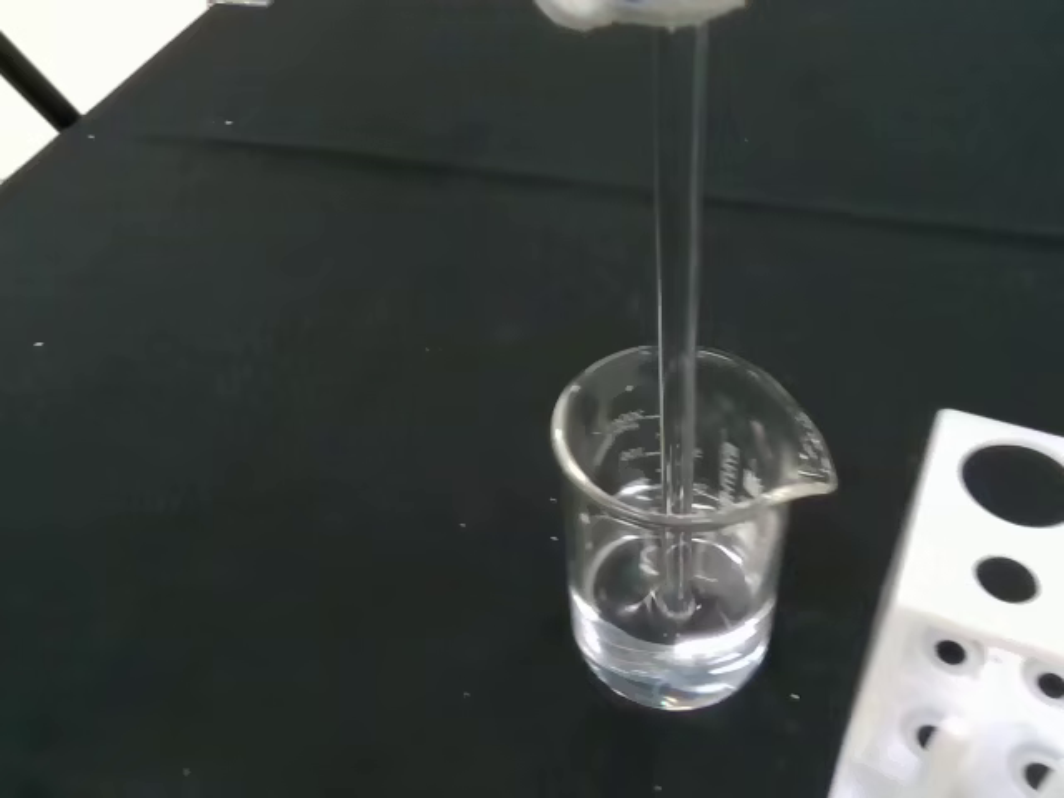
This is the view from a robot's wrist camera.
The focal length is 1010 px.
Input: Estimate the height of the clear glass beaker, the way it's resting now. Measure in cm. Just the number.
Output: 9.8
